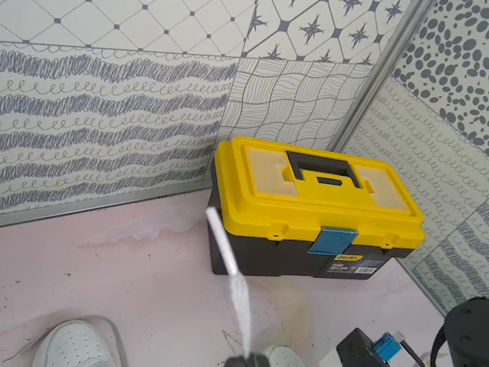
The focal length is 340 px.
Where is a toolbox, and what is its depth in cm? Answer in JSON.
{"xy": [319, 213], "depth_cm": 49.7}
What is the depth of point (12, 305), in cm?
44.6
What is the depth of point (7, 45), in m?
0.39
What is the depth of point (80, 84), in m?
0.46
